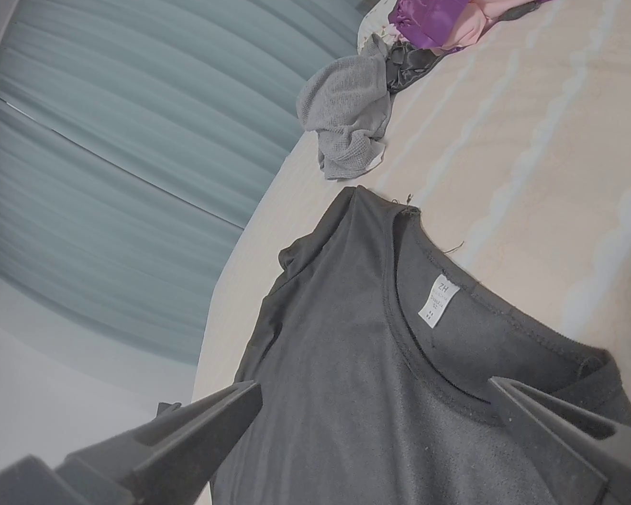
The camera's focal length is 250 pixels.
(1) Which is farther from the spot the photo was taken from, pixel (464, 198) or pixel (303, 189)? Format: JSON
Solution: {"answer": "pixel (303, 189)"}
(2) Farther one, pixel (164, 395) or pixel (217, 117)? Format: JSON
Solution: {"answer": "pixel (164, 395)"}
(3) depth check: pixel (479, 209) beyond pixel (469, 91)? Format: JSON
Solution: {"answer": false}
